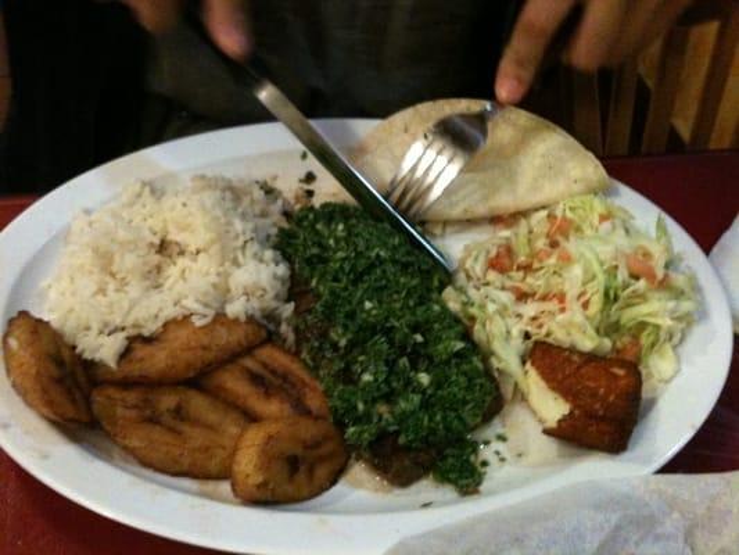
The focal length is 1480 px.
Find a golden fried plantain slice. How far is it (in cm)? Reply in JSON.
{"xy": [182, 351], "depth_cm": 63.4}
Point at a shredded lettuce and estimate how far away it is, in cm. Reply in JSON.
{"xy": [574, 289], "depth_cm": 68.1}
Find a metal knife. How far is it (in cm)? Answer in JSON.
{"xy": [323, 150], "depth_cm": 70.3}
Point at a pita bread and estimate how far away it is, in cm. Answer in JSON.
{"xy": [494, 168], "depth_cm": 74.8}
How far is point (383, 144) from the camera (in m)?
0.753
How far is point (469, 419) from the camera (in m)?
0.632
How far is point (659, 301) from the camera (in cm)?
66.5
